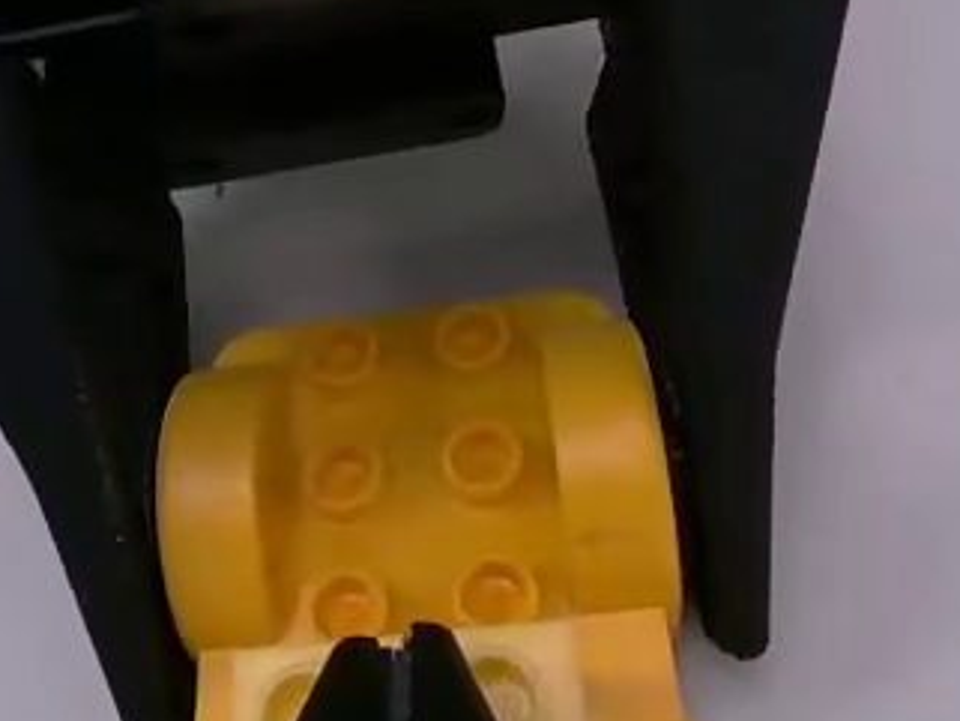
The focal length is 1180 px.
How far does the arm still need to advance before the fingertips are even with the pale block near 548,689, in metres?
0.007
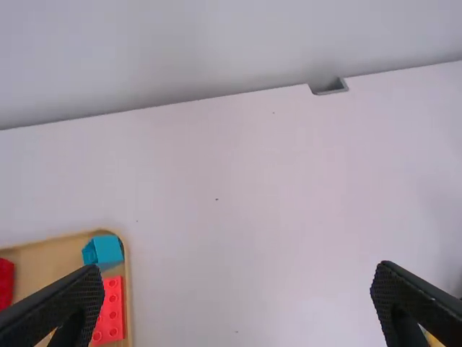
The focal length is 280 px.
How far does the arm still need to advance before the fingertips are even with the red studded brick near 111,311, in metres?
0.131
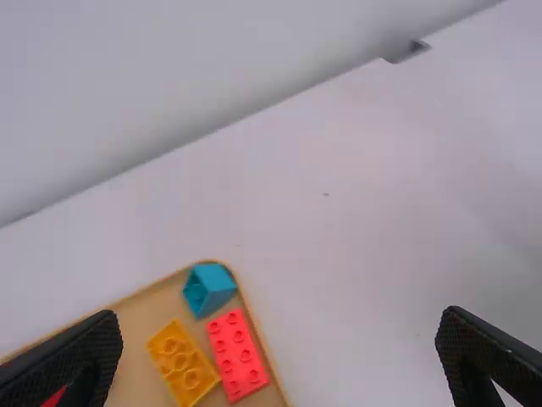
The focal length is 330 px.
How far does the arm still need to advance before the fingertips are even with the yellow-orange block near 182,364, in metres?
0.099
